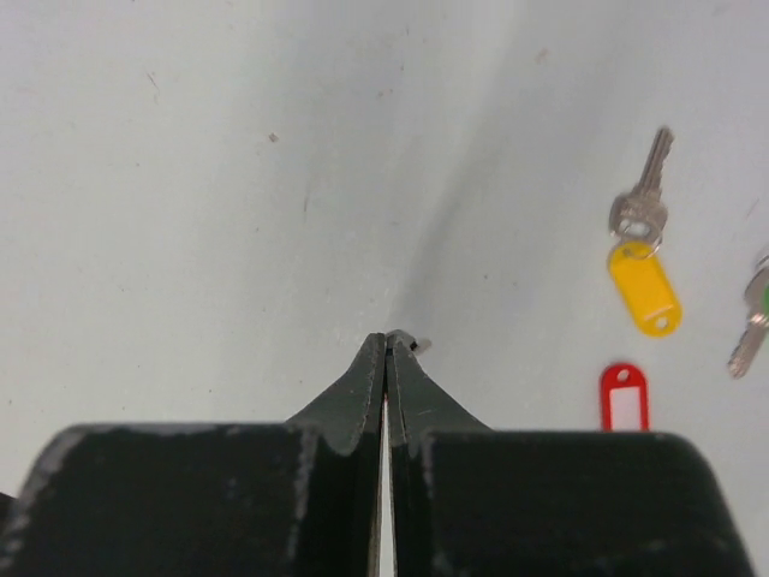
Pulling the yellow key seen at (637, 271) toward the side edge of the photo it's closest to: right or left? Right
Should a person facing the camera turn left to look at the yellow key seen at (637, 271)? Yes
